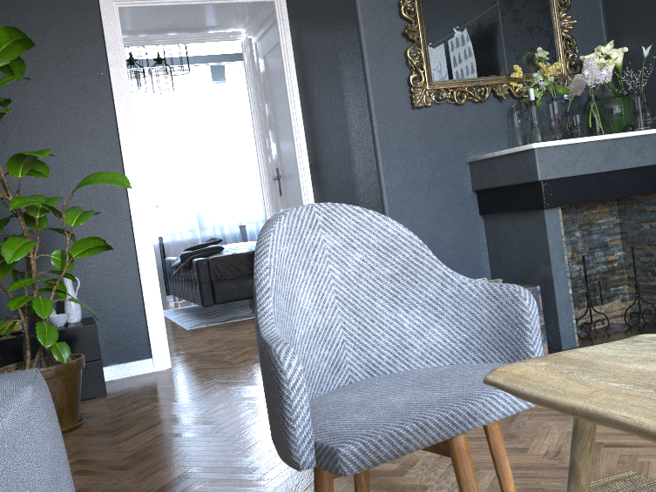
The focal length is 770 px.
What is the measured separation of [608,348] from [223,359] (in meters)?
3.83

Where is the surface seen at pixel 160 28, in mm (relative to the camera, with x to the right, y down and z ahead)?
(-1165, -1518, 5385)

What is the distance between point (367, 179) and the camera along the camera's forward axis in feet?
13.3

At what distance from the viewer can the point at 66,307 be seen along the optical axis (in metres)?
4.22

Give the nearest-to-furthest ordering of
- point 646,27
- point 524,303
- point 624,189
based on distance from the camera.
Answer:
point 524,303, point 624,189, point 646,27

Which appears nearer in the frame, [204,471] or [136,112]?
[204,471]

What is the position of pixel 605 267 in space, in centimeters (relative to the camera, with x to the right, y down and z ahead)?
(154, 12, 429)

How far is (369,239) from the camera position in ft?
5.80

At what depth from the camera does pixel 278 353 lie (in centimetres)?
132

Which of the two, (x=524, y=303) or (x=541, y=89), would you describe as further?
(x=541, y=89)

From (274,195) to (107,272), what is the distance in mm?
1631

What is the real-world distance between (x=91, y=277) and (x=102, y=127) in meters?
0.88

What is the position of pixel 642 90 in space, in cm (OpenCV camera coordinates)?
(164, -81, 400)

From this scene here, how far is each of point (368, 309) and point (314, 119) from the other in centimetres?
310

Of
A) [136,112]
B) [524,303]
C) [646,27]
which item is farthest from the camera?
[136,112]

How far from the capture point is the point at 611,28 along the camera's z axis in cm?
431

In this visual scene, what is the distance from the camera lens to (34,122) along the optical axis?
4.43 m

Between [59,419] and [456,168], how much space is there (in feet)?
7.45

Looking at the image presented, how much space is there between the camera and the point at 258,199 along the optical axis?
9.54m

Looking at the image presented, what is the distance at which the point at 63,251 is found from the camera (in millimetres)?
3529

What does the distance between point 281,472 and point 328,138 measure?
248 centimetres

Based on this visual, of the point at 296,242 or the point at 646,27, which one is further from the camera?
the point at 646,27

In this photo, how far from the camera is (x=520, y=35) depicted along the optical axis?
4149mm
